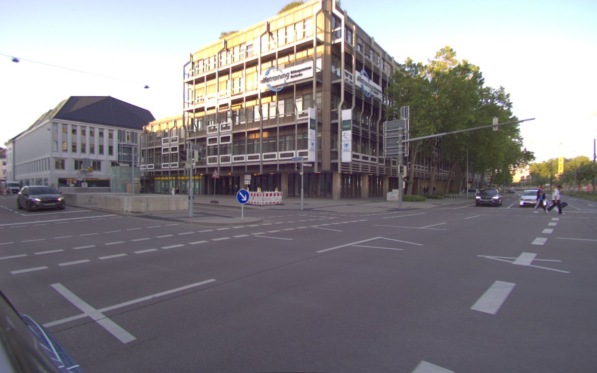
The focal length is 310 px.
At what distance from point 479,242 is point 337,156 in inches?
989

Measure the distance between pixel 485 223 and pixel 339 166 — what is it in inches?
747

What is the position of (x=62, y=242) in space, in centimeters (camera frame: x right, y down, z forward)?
(-625, 151, 840)

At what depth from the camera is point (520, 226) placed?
39.1 feet

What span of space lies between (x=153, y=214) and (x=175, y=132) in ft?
131

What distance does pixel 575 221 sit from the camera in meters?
13.6

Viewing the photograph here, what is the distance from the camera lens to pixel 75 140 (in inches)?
2309

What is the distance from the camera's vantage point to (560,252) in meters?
6.88

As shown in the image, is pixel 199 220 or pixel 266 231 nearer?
pixel 266 231

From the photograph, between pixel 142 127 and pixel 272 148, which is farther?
pixel 142 127

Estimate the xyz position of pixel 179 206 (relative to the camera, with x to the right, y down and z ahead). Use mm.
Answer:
(-6791, 1239, 18502)

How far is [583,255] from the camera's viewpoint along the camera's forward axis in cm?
646

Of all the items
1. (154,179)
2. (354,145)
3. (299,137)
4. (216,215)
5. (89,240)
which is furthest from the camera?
(154,179)

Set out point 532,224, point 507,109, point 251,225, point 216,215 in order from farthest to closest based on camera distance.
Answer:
1. point 507,109
2. point 216,215
3. point 532,224
4. point 251,225

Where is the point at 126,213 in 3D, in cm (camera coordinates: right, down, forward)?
(-842, 136, 1557)

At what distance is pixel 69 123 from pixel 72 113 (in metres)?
2.61

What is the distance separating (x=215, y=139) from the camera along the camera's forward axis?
4251 cm

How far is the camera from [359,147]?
38.3 metres

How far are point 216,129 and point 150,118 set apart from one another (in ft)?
128

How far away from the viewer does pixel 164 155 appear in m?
54.8

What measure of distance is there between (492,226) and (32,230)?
1668 cm

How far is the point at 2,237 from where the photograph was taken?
30.7 ft

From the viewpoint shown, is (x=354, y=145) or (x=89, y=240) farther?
(x=354, y=145)
